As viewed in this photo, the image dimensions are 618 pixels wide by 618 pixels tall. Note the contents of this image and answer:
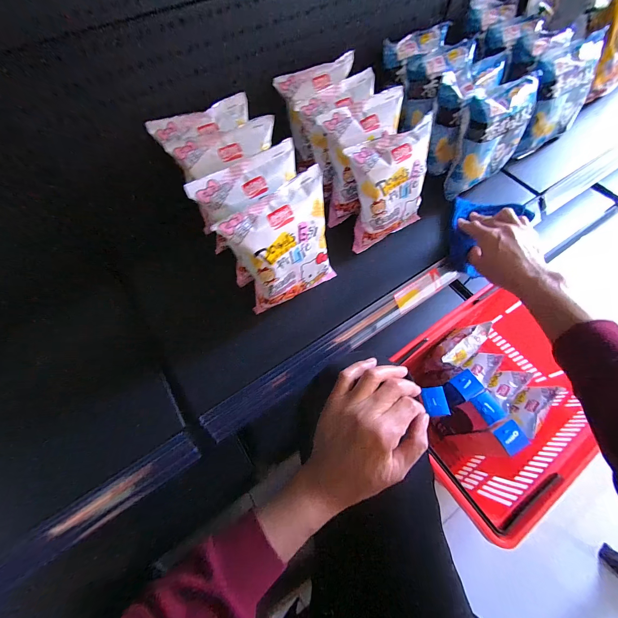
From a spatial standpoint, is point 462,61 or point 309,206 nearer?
point 309,206

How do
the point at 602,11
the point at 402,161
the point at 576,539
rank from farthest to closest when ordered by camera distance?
the point at 576,539 → the point at 602,11 → the point at 402,161

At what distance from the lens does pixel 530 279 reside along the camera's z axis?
0.361 m

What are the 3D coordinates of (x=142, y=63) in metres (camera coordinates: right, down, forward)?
(-0.204, -0.302, 0.343)

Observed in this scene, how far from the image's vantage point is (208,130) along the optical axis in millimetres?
398

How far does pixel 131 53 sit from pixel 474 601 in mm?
1084

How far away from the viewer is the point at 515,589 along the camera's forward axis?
566 millimetres

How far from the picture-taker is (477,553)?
0.615 metres

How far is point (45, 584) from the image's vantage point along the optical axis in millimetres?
327

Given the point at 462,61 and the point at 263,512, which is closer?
the point at 263,512

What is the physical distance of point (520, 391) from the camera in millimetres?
622

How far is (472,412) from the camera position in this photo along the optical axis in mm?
563

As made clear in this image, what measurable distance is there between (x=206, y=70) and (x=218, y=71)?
0.017 metres

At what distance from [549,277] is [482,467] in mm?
480

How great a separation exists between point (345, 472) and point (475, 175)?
50.0cm

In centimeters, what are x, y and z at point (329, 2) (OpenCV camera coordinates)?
(3.0, -43.8, 39.9)

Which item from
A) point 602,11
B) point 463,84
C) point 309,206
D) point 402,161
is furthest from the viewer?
point 602,11

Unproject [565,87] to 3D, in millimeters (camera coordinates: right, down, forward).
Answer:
(433, -375, 472)

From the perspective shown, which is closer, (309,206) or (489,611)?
(309,206)

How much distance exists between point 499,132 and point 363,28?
267mm

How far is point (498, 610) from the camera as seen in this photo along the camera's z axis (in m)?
0.557

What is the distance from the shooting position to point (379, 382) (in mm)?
293

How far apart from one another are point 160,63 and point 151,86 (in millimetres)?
28
